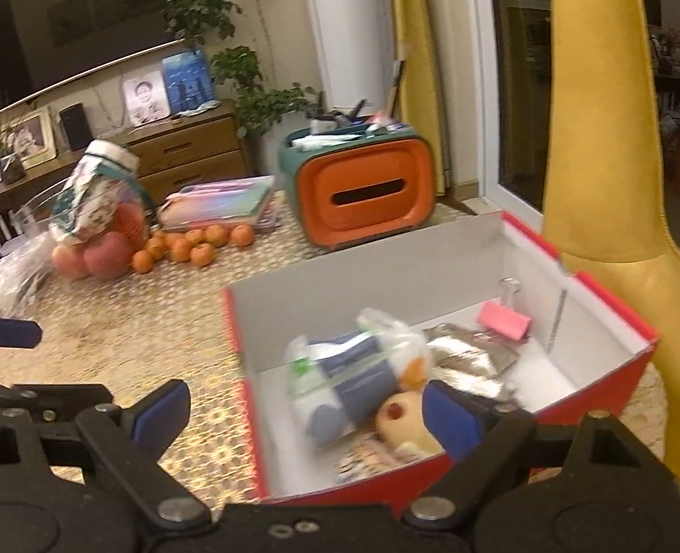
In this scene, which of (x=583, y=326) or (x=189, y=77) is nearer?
(x=583, y=326)

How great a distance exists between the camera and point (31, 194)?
1.62 metres

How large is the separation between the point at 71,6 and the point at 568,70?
198.3cm

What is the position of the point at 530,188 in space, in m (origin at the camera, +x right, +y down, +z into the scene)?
(0.758, -0.346, 1.551)

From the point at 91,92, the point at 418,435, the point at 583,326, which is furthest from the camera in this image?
the point at 91,92

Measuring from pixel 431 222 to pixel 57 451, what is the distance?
1.975 ft

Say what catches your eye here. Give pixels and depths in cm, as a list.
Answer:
- foil packet [473,359]: 33.2 cm
- yellow chair [605,181]: 43.4 cm

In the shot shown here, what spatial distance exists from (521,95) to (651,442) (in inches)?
60.60

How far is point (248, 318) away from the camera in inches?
14.84

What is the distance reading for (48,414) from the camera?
0.519ft

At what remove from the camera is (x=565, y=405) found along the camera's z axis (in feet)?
0.71

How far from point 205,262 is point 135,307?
0.403 ft

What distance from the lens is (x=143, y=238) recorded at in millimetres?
647

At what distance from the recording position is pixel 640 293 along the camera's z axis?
42.9cm

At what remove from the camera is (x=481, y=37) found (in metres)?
1.32

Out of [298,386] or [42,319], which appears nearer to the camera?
[298,386]

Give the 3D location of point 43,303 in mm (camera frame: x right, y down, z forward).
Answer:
(-491, 43, 590)

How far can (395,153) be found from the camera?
1.727 ft
